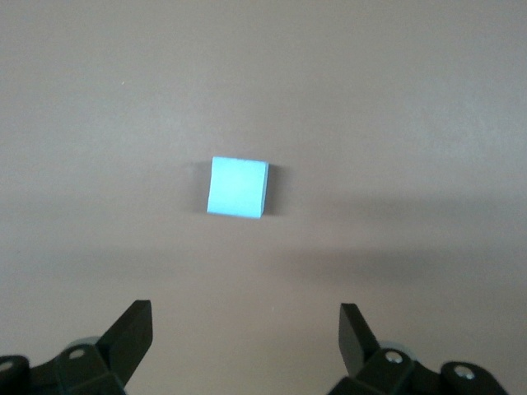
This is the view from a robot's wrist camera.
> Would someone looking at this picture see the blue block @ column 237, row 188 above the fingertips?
Yes.
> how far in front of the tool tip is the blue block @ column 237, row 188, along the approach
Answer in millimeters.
Roughly 187 millimeters ahead of the tips.
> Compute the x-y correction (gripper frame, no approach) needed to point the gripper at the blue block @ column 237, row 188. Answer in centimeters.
It's 2.1 centimeters to the left and 6.0 centimeters up in the gripper's frame.
